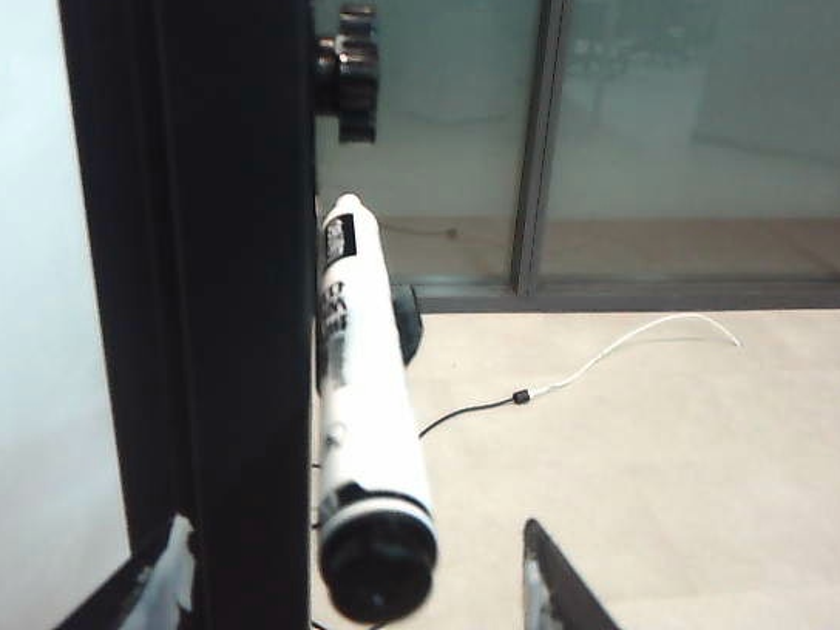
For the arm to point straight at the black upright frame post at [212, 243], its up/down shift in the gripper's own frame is 2.5 centimeters up.
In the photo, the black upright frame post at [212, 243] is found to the left of the gripper.
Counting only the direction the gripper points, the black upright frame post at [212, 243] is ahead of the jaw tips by 3.4 centimeters.
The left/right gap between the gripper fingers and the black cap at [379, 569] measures 0.4 centimeters right.
